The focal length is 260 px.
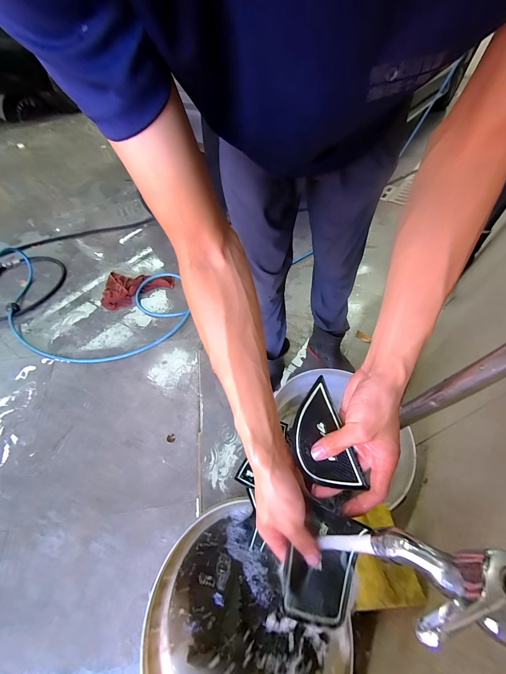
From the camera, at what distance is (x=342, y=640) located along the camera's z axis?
11.24 inches

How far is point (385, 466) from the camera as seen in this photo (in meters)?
0.277

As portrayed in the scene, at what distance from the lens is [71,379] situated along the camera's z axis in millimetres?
1072

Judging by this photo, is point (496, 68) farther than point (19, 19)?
Yes

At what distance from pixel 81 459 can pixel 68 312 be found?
77.5cm

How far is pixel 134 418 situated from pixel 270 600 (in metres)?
0.719

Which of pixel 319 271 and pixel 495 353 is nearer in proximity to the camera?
pixel 495 353

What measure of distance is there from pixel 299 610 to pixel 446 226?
1.360 ft

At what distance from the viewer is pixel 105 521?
0.798 metres

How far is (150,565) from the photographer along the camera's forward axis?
2.476 ft

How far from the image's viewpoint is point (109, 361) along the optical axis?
3.638ft

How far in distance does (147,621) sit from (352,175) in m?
0.846

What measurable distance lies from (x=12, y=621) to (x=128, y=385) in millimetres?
678

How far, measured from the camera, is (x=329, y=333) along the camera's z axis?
953mm

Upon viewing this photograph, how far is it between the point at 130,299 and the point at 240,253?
3.980ft

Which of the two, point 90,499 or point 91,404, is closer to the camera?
point 90,499

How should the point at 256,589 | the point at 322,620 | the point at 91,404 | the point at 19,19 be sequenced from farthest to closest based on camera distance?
the point at 91,404, the point at 256,589, the point at 322,620, the point at 19,19

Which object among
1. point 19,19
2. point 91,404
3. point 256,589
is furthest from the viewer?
point 91,404

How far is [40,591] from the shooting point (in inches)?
28.61

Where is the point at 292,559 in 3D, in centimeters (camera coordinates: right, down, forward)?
(4.4, 24.5, 29.0)

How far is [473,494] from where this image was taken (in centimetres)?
33.1

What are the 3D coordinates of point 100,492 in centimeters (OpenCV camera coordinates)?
(-48.5, 49.5, 83.8)

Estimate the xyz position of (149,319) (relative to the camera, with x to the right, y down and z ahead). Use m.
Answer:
(-0.489, -0.081, 1.242)
